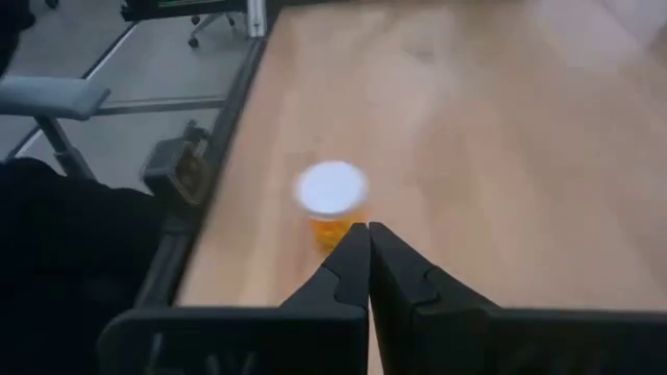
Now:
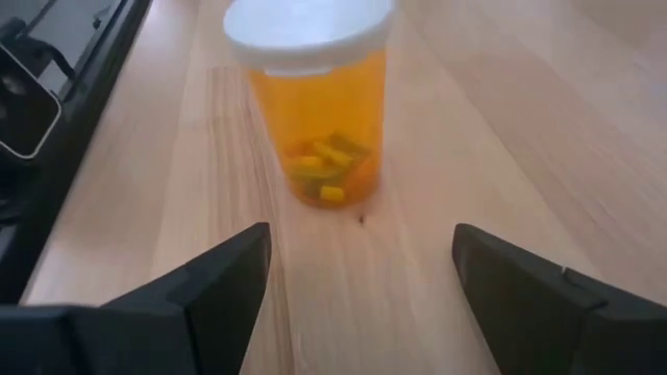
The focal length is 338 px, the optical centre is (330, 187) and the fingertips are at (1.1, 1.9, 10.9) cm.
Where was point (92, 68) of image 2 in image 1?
[219, 135]
